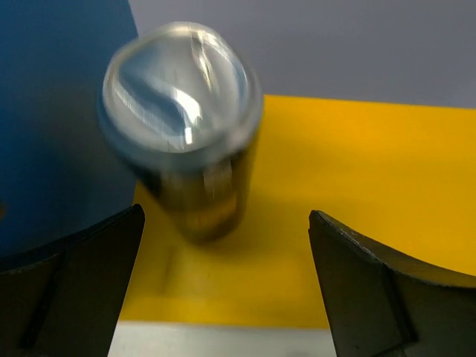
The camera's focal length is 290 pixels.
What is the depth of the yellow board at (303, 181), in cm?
24.8
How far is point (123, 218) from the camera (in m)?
0.125
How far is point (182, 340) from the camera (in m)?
0.430
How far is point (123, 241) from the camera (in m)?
0.124
